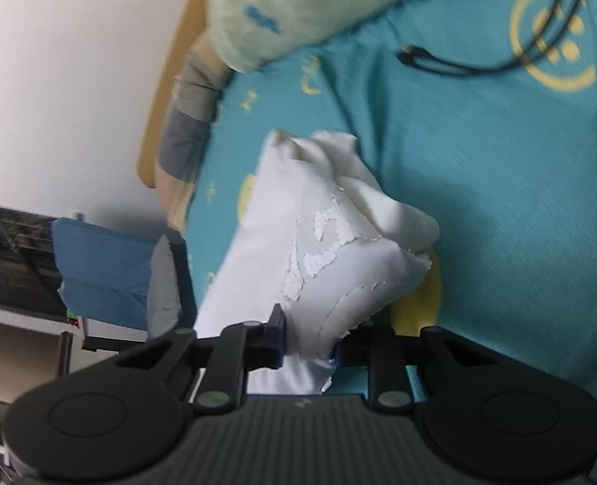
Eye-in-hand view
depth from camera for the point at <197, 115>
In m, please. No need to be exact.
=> 0.69 metres
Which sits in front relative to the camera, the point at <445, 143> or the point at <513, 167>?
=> The point at <513, 167>
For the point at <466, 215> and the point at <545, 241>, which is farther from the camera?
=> The point at <466, 215>
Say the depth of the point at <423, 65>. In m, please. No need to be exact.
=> 0.19 metres
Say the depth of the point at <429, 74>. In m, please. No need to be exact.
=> 0.18 metres
